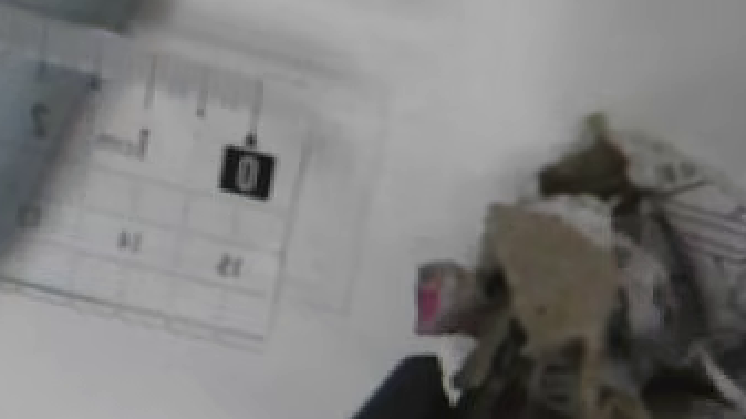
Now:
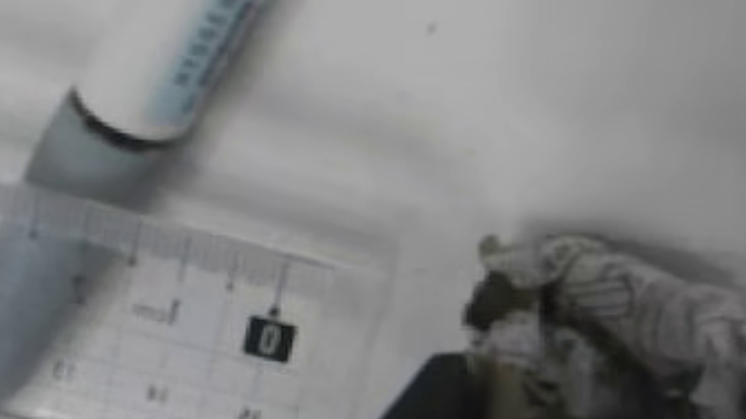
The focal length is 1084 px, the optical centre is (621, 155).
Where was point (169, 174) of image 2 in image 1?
[139, 5]
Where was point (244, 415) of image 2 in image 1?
[225, 263]
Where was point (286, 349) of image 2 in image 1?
[266, 184]
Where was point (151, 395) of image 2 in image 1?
[123, 242]
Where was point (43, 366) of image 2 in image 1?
[7, 213]
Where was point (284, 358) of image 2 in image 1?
[264, 194]
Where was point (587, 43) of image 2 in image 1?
out of view
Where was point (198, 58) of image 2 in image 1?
out of view
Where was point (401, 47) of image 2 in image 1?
out of view
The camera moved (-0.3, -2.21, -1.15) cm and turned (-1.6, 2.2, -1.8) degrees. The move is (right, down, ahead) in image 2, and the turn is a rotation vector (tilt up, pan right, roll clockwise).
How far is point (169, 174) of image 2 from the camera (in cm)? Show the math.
In image 1: (139, 5)
Lens distortion: small
Corrected for the turn = (139, 5) rotated by (1.6, -2.2, 1.8) degrees = (92, -45)
Parallax in y = -45 - 174 = -219 px
Pixels from centre = -45 - 155 = -200 px
Depth = (focal length * move down - pixels from centre * move ahead) / parallax = (1084 * (-2.21) - (-200) * (-1.15)) / (-219) = (-2395.64 - 230) / (-219) = -2625.64 / (-219) = 12.0 cm
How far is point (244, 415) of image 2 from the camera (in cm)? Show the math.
In image 1: (225, 263)
Lens distortion: small
Corrected for the turn = (225, 263) rotated by (1.6, -2.2, 1.8) degrees = (175, 221)
Parallax in y = 221 - 415 = -194 px
Pixels from centre = 221 - 155 = 66 px
Depth = (focal length * move down - pixels from centre * move ahead) / parallax = (1084 * (-2.21) - 66 * (-1.15)) / (-194) = (-2395.64 - (-75.9)) / (-194) = -2319.74 / (-194) = 12.0 cm
